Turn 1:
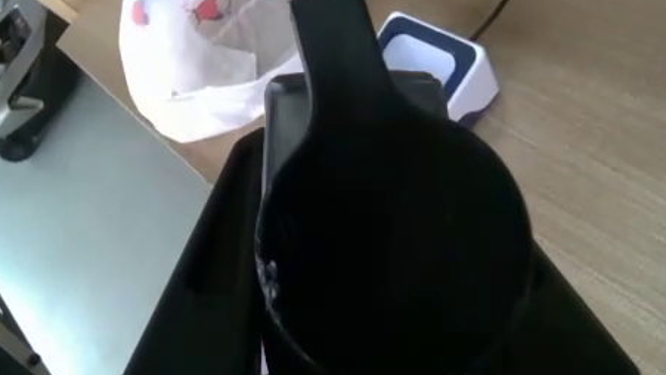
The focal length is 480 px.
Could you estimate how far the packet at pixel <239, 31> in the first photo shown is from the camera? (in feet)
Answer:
It's 1.8 ft away.
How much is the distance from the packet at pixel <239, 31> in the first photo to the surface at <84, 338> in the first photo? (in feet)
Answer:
Straight line: 4.4 ft.
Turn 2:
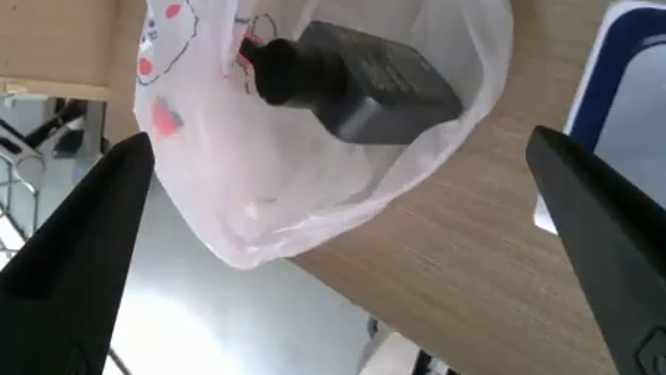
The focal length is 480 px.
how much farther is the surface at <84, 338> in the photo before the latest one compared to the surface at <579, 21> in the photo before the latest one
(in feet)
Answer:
Estimated 3.6 ft.
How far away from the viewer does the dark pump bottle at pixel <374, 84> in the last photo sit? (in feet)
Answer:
0.8 ft from the camera.
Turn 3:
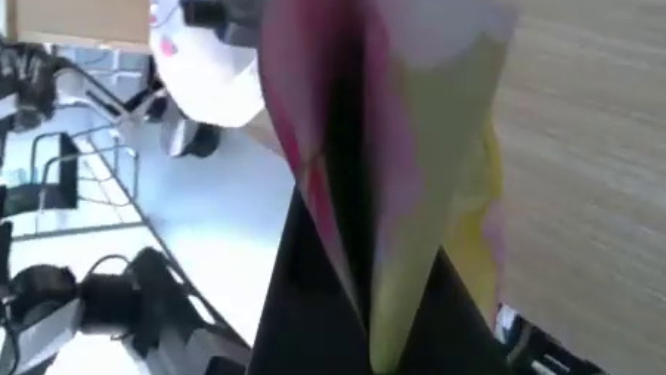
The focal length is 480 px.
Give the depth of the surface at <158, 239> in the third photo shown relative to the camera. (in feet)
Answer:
Around 9.9 ft.
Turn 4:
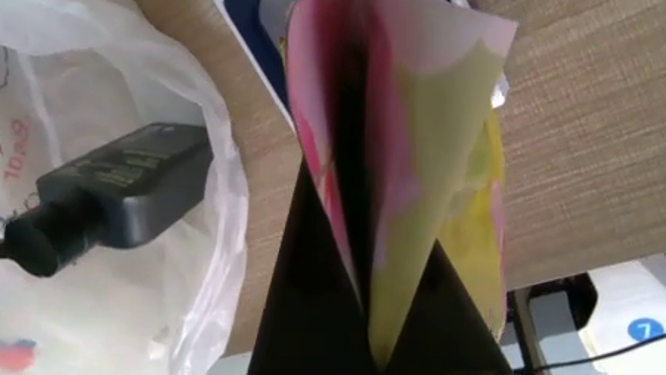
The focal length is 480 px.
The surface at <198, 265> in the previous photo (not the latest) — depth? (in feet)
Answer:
Around 8.4 ft.
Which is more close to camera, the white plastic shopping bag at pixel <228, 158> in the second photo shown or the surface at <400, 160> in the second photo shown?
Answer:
That's the surface at <400, 160> in the second photo shown.
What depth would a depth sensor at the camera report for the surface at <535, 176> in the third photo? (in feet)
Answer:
It's 1.2 ft away.
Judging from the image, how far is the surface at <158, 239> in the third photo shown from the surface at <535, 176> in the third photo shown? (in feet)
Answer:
I get 9.7 ft.
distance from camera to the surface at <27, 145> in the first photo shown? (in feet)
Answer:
I'd say 6.0 ft.
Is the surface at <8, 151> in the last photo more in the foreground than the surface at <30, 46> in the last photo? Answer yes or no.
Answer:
no
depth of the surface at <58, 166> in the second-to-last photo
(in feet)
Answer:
I'd say 10.1 ft.
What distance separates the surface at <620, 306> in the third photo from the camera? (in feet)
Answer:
Its depth is about 1.1 ft.
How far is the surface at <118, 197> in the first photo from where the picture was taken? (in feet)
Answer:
Roughly 5.4 ft.
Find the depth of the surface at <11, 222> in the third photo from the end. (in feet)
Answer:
Looks like 9.7 ft.
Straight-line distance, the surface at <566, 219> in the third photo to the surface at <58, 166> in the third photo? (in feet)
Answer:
They're about 11.1 ft apart.
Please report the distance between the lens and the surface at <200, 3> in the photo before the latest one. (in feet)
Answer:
It's roughly 1.6 ft from the lens.
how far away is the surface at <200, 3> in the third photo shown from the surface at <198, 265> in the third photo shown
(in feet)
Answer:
7.4 ft
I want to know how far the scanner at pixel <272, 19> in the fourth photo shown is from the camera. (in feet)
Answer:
It's 0.6 ft away.
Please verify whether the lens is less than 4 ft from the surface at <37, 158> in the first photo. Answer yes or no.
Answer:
no
